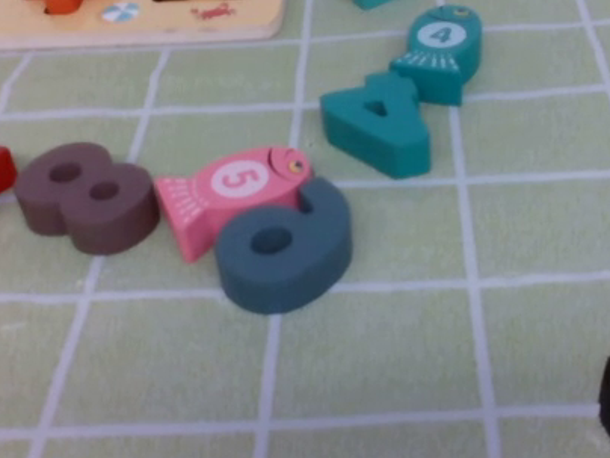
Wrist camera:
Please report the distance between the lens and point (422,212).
24.5 cm
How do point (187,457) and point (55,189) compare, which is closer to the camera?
point (187,457)
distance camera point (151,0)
34.0 cm
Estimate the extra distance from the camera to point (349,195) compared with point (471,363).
4.9 cm
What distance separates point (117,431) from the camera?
20.2 cm
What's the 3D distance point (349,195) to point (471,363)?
6.8 cm
